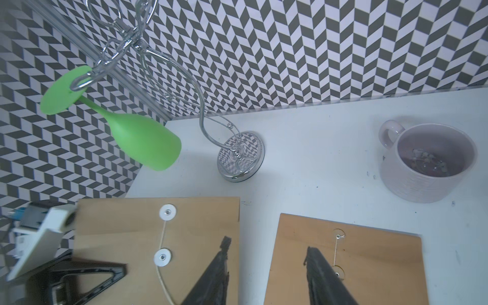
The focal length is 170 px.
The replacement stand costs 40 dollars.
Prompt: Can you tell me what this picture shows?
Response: A white table holds a greyish mug, two brown envelope-like folders and a metal stand with a green glass hanging upside down, with robot grippers at the edges and a patterned black-and-white backdrop.

Prompt: The mug at [422, 182], left of the hand or right of it?
Response: right

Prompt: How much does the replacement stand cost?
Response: 40 dollars

Prompt: Along the tool's pointing axis, how far past the tip is the mug at [422, 182]? Round it.
Response: approximately 0.14m

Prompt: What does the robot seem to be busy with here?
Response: Handling items on a table

